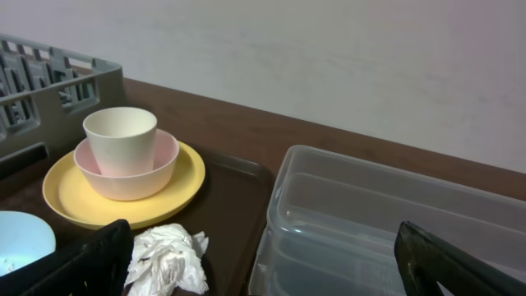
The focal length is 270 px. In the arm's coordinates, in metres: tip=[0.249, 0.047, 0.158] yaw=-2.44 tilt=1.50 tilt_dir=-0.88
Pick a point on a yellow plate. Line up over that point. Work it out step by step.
Yellow plate: pixel (92, 210)
Spot straight below the gripper: below the picture
Offset right in the picture ≈ -0.173 m
Offset up in the picture ≈ 0.156 m
Picture right, in the arm's axes = (cos(yaw), sin(yaw)) = (cos(-2.44), sin(-2.44)) = (-0.764, -0.645)
Picture up, in the arm's axes = (-sin(yaw), cos(yaw)) = (0.645, -0.764)
Move = offset right × picture right + offset up × picture up = -0.173 × (-0.764, -0.645) + 0.156 × (0.645, -0.764) = (0.233, -0.008) m
New position = tip + move = (0.249, 0.047) + (0.233, -0.008) = (0.482, 0.039) m
Distance to move = √(0.233² + (-0.008)²) = 0.233 m
Lined up before moving (within 0.02 m)? 0.233 ≥ 0.02, so no
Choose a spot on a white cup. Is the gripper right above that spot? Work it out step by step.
White cup: pixel (121, 127)
Spot straight below the gripper: below the picture
Offset right in the picture ≈ -0.162 m
Offset up in the picture ≈ 0.225 m
Picture right, in the arm's axes = (cos(yaw), sin(yaw)) = (cos(-2.44), sin(-2.44)) = (-0.764, -0.645)
Picture up, in the arm's axes = (-sin(yaw), cos(yaw)) = (0.645, -0.764)
Move = offset right × picture right + offset up × picture up = -0.162 × (-0.764, -0.645) + 0.225 × (0.645, -0.764) = (0.269, -0.067) m
New position = tip + move = (0.249, 0.047) + (0.269, -0.067) = (0.518, -0.020) m
Distance to move = √(0.269² + (-0.067)²) = 0.277 m
Lined up (within 0.02 m)? 0.277 ≥ 0.02, so no
